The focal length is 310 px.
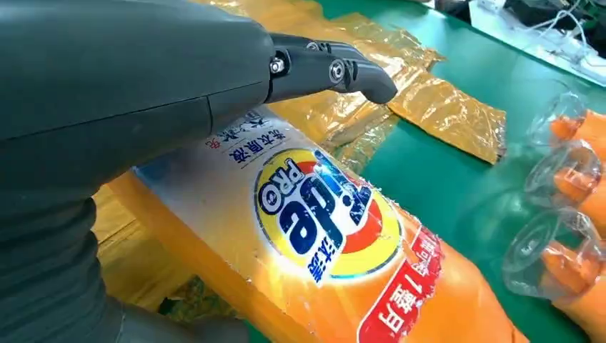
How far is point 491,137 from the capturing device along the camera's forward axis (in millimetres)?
269

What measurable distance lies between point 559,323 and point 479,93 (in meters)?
0.22

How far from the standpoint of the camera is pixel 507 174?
0.24 m

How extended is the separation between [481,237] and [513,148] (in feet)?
0.37

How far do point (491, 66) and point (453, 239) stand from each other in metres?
0.26

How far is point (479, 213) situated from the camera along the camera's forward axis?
21.3cm

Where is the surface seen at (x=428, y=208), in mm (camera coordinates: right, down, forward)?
(81, 24, 206)

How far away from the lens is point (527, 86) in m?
0.34

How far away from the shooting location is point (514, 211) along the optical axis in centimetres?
22.0

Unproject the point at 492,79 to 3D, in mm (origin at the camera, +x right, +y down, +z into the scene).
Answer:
(203, -104, 335)

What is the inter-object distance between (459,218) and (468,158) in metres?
0.07

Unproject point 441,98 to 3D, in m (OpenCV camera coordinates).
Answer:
(0.127, -0.072, 0.292)

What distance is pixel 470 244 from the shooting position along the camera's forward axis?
0.639 ft

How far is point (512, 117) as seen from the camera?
0.30m

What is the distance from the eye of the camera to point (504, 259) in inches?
7.56

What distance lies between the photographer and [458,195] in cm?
22.0
